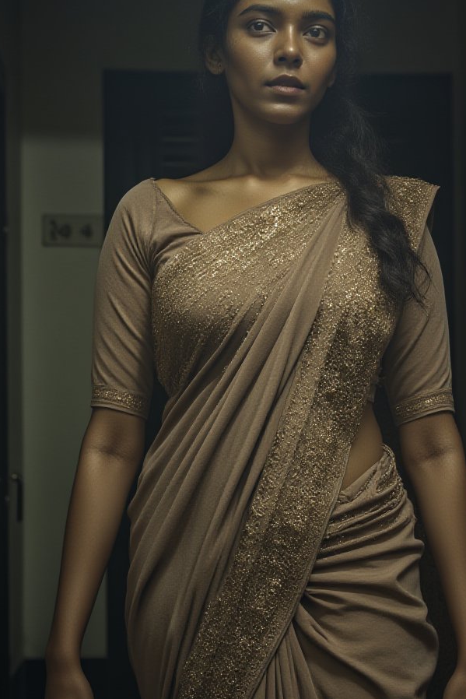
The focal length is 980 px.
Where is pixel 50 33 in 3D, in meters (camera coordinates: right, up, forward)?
(-0.28, 0.49, 1.57)

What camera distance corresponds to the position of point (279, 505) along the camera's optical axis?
4.23 feet

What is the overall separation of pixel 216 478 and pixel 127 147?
558 millimetres

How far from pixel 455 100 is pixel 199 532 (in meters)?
0.80

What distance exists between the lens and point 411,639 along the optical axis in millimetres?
1300

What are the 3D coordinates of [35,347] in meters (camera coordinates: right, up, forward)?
(-0.30, 0.00, 1.53)

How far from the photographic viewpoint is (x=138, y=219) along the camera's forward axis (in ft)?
4.66

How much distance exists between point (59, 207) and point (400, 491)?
0.69m

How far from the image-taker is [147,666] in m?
1.33

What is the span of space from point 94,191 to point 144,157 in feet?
0.31

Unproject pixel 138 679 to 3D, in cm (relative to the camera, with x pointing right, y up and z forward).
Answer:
(-13, -46, 135)

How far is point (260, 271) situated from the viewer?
1.34m

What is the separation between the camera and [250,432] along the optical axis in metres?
1.30

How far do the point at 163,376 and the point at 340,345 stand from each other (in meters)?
0.25

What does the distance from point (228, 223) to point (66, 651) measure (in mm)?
633

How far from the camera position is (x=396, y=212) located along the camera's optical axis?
141cm

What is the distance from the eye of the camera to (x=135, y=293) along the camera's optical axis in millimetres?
1410

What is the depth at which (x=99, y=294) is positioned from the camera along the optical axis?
1434 mm
